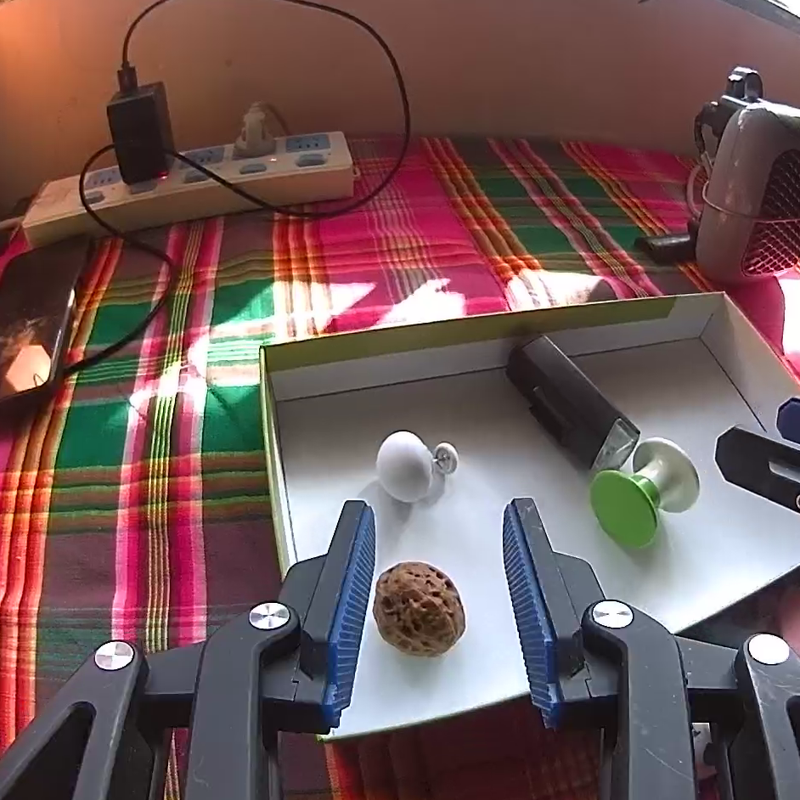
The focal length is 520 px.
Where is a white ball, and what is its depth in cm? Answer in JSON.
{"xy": [401, 462], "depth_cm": 18.3}
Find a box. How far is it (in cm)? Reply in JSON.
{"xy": [684, 366], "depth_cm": 26.1}
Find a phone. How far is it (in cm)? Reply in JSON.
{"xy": [14, 366], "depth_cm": 20.7}
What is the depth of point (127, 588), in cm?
16.2
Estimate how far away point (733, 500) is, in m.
0.208
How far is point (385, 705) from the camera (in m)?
0.145
